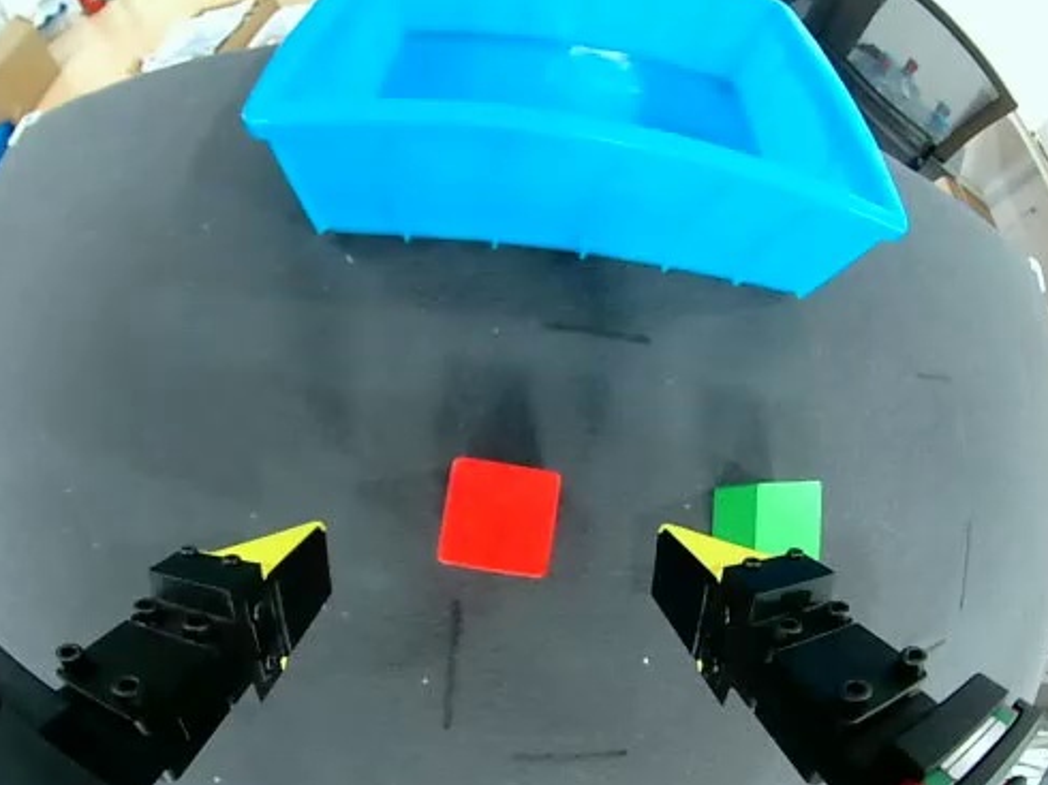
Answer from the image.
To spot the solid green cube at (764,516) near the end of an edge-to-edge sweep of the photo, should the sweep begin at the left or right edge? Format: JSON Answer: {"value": "left"}
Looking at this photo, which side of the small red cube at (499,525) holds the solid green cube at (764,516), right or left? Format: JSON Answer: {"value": "right"}
